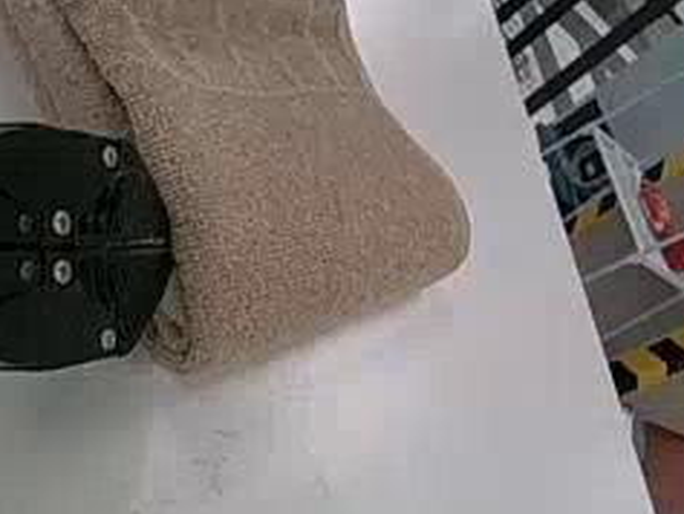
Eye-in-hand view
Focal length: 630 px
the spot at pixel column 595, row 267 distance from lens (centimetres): 223.5
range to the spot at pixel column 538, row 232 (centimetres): 45.8
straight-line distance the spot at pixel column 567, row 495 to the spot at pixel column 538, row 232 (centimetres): 20.0
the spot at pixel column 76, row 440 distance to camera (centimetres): 18.8
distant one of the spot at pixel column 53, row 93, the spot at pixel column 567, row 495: spot at pixel column 567, row 495
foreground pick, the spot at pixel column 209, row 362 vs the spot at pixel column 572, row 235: spot at pixel column 209, row 362
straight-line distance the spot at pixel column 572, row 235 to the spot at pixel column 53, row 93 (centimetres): 236.4
